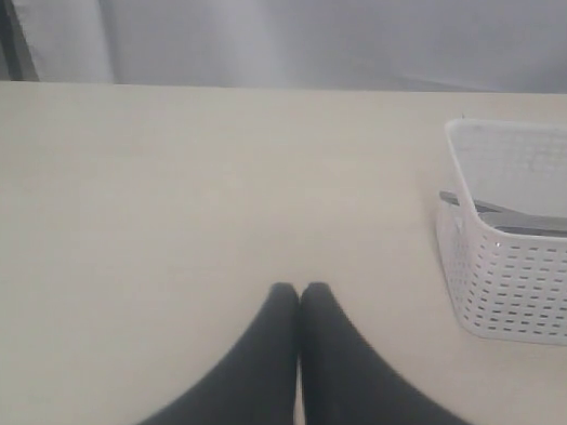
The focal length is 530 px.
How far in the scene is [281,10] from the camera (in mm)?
764

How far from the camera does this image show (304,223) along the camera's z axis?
46.9cm

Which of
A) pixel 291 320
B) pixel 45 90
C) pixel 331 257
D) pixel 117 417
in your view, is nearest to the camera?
pixel 291 320

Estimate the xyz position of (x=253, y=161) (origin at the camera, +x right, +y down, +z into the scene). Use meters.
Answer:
(-0.031, -0.054, 0.559)

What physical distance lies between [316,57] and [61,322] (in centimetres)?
57.2

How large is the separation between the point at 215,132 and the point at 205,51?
24.1cm

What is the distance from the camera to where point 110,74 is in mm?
814

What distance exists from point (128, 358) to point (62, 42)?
597mm

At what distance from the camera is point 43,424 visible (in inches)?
12.27

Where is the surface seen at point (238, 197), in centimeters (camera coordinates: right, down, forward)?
(-4.2, -1.4, 50.3)

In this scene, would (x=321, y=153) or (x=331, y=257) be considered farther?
(x=321, y=153)

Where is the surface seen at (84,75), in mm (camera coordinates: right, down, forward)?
(-298, -207, 811)

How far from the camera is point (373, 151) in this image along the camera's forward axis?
1.909 feet

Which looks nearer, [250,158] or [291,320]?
[291,320]

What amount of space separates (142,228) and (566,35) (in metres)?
0.695

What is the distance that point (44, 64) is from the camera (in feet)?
2.643

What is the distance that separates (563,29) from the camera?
78.0 cm

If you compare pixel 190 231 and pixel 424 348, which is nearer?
pixel 424 348

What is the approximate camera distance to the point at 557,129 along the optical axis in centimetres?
42.3

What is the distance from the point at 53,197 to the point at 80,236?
72mm

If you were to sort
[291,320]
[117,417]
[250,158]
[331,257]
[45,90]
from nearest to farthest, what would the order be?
[291,320]
[117,417]
[331,257]
[250,158]
[45,90]

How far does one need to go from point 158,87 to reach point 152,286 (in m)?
0.397

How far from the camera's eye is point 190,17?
2.525ft
